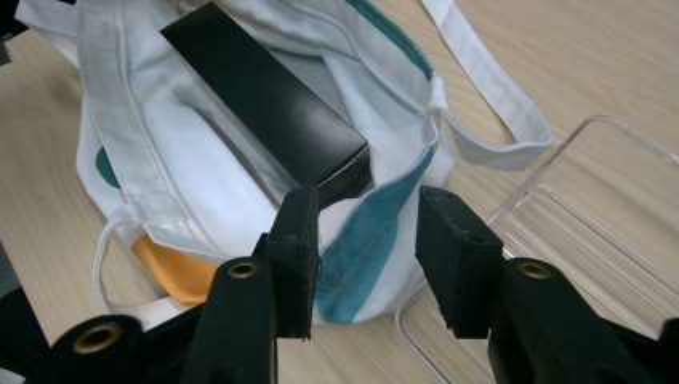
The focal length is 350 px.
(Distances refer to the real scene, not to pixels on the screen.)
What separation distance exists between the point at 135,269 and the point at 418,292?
0.641 feet

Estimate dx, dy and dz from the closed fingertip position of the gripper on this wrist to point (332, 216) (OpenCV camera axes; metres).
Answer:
(-0.013, 0.008, 0.082)

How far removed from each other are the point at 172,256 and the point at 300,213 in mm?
163

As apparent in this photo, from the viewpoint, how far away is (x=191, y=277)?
211 mm

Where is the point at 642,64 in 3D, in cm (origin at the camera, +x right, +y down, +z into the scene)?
(25.1, -10.5, 28.6)

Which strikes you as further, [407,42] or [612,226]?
[612,226]

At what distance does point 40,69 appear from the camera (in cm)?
33.6

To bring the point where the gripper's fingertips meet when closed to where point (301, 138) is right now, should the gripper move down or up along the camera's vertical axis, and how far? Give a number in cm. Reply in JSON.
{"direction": "up", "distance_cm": 3.9}

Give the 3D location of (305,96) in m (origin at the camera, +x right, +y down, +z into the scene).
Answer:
(-0.022, -0.062, 0.226)

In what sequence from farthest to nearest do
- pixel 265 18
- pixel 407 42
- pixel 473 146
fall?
1. pixel 265 18
2. pixel 407 42
3. pixel 473 146

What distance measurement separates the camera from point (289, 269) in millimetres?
74

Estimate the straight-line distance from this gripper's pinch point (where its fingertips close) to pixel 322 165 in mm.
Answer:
98

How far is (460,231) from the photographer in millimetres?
76

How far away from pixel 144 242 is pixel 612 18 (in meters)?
0.423

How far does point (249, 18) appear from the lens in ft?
0.964

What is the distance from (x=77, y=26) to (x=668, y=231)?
0.466 meters

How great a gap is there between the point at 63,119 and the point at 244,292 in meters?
0.344

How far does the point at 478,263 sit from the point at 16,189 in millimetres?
356

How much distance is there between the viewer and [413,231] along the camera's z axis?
19.0 centimetres

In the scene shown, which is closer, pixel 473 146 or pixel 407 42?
pixel 473 146

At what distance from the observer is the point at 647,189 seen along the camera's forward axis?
240 millimetres

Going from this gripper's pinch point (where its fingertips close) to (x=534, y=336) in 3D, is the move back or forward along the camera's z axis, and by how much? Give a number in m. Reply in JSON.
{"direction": "back", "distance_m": 0.057}

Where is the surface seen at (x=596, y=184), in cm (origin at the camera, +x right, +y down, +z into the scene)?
(18.2, -0.5, 24.4)

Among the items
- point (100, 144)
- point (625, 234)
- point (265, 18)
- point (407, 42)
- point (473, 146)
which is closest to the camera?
point (473, 146)

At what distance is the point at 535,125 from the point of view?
242mm

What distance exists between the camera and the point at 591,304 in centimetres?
21.1

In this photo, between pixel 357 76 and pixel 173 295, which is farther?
pixel 357 76
